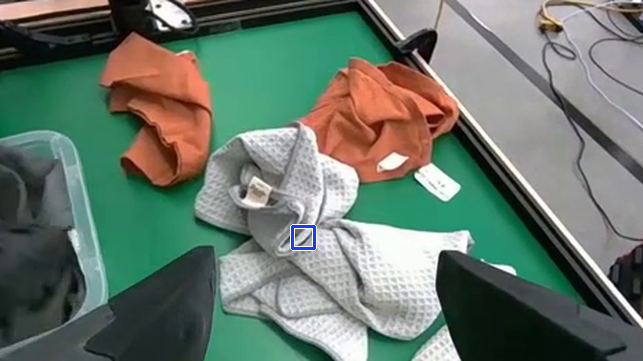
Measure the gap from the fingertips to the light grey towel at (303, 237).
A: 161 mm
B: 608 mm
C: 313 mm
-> C
